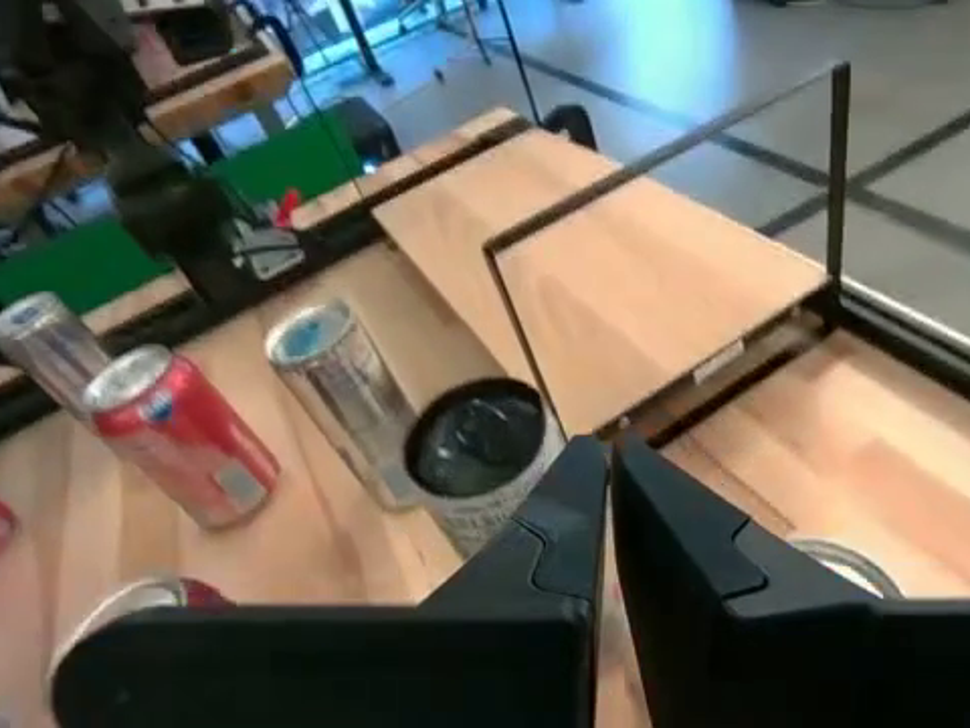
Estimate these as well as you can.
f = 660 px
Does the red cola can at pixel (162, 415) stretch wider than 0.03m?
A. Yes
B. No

A.

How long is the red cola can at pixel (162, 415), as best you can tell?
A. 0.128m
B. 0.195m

A.

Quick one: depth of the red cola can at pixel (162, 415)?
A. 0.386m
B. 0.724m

A.

